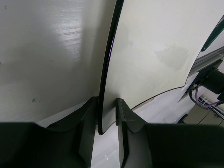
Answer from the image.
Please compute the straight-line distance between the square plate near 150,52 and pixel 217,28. 196 millimetres
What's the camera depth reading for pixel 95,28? 102 millimetres
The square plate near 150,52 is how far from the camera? 162 millimetres
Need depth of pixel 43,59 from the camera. 92 millimetres
